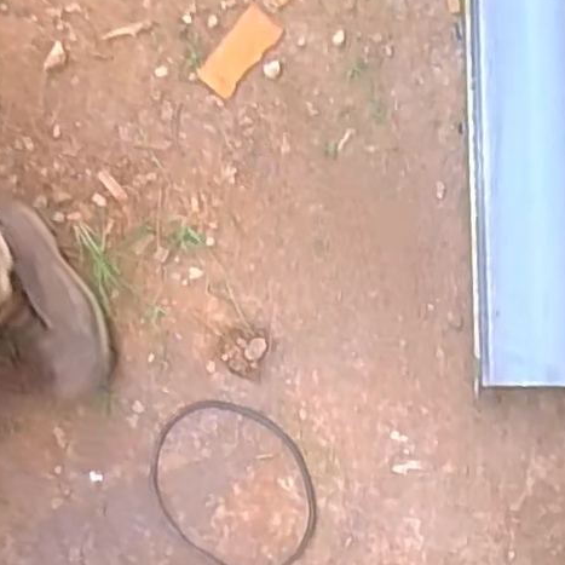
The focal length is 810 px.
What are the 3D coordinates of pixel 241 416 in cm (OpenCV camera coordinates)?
(-5.4, 17.6, 105.8)

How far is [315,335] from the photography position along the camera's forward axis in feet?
3.471

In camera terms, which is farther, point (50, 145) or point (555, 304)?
point (50, 145)

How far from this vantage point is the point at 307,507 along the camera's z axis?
1026 mm

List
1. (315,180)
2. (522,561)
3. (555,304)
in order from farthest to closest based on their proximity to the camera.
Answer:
(315,180) → (522,561) → (555,304)

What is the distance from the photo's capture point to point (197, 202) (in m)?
1.109

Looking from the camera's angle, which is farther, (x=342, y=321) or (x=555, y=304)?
(x=342, y=321)

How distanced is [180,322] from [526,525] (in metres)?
0.519

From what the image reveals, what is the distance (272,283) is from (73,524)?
42.3 cm

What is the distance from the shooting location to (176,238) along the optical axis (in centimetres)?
110.9

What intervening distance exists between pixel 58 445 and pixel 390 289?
19.48 inches

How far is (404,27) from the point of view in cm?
110.1

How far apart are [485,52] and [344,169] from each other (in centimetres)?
23.3

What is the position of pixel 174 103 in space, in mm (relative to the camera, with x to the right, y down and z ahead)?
(-147, -245, 1146)

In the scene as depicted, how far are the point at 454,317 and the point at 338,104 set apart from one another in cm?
32.5

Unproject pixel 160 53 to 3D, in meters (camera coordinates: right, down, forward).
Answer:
(-0.169, -0.317, 1.167)

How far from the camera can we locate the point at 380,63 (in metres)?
1.101

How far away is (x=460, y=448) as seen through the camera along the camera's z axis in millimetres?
1003

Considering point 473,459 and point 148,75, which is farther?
point 148,75

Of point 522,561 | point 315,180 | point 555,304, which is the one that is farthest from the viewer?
point 315,180

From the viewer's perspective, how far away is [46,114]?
1.175m

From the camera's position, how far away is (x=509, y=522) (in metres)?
0.986

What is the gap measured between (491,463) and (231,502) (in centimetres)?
33.9
